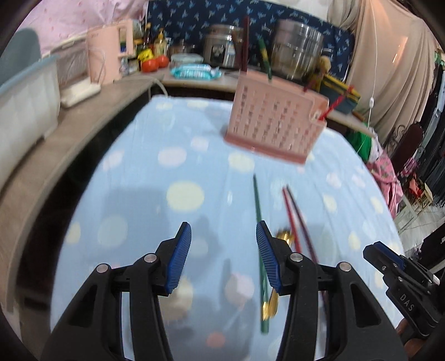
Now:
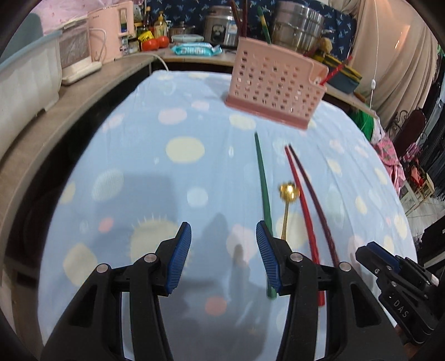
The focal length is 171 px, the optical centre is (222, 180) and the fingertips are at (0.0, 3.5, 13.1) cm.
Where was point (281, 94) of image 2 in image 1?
[281, 131]
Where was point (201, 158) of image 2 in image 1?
[200, 206]
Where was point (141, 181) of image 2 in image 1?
[144, 230]
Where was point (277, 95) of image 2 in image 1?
[276, 133]
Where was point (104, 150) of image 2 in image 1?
[106, 194]
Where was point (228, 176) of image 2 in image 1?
[226, 225]
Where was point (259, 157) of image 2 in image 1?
[257, 201]
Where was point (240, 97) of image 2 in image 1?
[239, 135]
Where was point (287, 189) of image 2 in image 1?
[283, 236]
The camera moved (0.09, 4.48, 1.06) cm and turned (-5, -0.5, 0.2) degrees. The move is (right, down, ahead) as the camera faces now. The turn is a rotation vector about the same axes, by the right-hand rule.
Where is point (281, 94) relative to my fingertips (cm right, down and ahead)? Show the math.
In image 1: (281, 131)
Lens distortion: too large to triangulate
Estimated depth ≈ 27.9 cm
Right of the camera ≈ 11.1 cm
Down from the camera ≈ -16.0 cm
Offset = (right, down, depth) − fingertips = (11.1, -16.0, 27.9) − (0.0, 3.5, 13.1) = (11.1, -19.5, 14.8) cm
Is that point where the fingertips would close? no
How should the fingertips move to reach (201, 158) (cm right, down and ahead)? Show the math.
In image 1: (200, 206)
Lens distortion: small
Without the rotation = (200, 206) rotated by (5, 0.5, -0.2) degrees = (202, 191)
Parallax in y = 191 − 158 = 33 px
Pixels from centre = 191 − 180 = 11 px
Depth = (focal length × move down − pixels from centre × move ahead) / parallax = (171 × 4.48 − 11 × 1.06) / 33 = (766.08 − 11.66) / 33 = 754.42 / 33 = 22.9 cm
Right of the camera = (x − centre x) × depth / focal length = (201 − 222) × 22.9 / 171 = -2.8 cm
Down from the camera = (y − centre y) × depth / focal length = (158 − 180) × 22.9 / 171 = -2.9 cm
Offset = (right, down, depth) − fingertips = (-2.8, -2.9, 22.9) − (0.0, 3.5, 13.1) = (-2.8, -6.4, 9.8) cm
Is that point where the fingertips would close? no
